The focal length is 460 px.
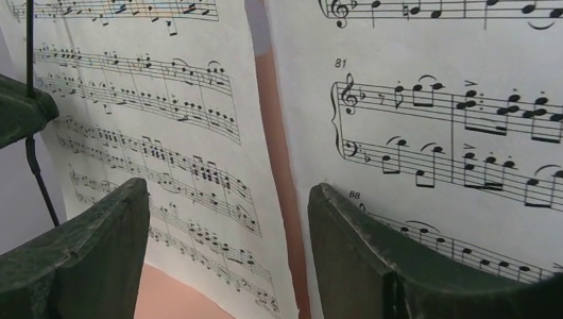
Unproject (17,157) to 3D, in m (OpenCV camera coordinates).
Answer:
(-0.399, -0.002, 0.658)

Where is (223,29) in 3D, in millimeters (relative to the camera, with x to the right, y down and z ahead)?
(-19, -42, 144)

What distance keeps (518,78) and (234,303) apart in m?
0.17

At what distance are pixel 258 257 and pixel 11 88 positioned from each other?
14.5cm

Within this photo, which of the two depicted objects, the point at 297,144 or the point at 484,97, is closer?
the point at 484,97

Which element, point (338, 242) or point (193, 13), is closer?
point (338, 242)

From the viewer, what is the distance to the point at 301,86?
0.14 metres

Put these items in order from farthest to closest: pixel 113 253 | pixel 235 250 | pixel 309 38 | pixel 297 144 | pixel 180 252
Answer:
pixel 180 252 > pixel 235 250 > pixel 297 144 > pixel 309 38 > pixel 113 253

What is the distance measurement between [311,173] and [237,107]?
34mm

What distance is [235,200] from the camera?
0.598ft

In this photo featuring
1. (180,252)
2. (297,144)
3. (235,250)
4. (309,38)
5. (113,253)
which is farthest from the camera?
(180,252)

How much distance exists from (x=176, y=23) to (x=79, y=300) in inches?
4.21

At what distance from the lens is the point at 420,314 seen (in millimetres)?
64

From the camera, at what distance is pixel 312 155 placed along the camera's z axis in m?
0.14

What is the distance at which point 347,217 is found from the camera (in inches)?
4.44

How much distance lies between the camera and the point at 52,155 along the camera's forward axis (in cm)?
30.2

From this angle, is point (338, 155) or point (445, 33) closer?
point (445, 33)

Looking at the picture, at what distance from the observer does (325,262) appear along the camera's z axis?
4.89 inches

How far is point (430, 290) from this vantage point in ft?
0.21

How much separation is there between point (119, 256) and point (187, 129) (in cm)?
8.3

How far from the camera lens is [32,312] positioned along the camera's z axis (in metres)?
0.06

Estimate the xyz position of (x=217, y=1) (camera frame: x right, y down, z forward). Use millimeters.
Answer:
(-20, -50, 141)
